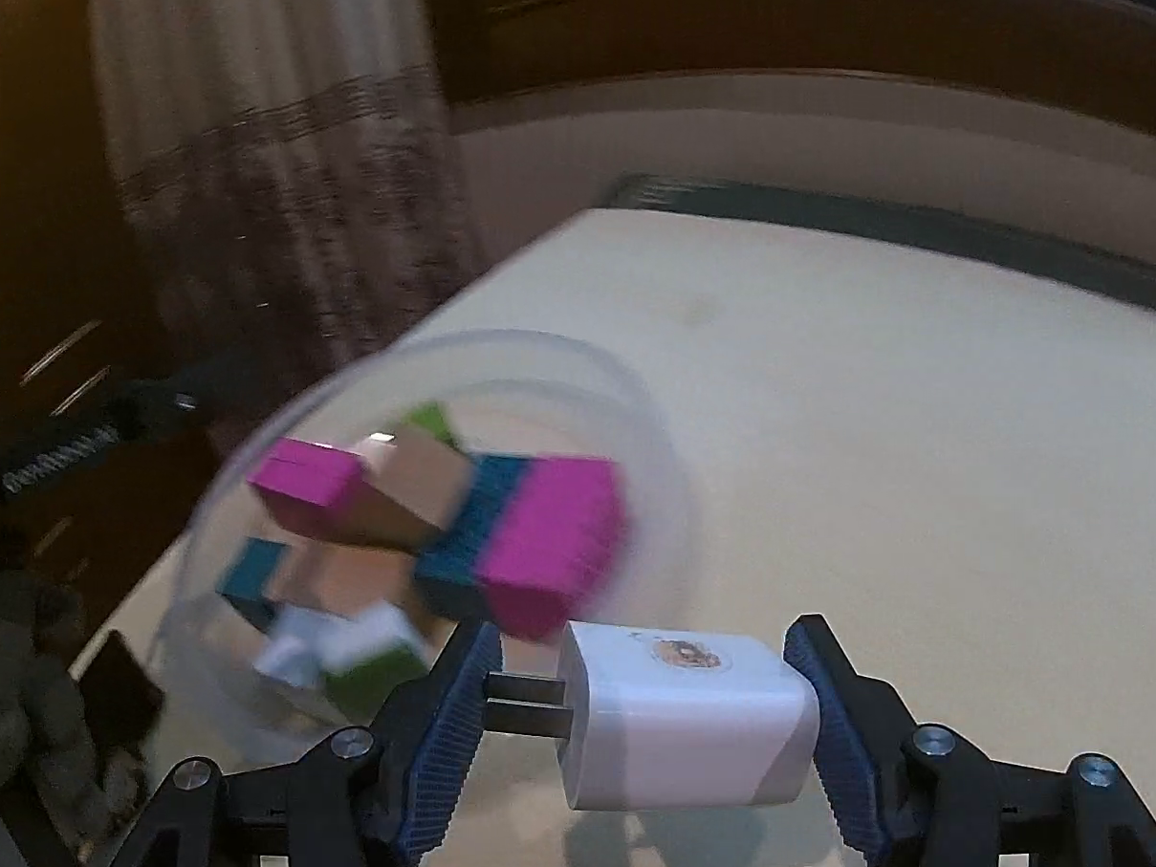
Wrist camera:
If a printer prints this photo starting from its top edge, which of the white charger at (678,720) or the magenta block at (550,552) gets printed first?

The magenta block.

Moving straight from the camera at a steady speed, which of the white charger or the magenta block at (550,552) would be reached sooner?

The white charger.

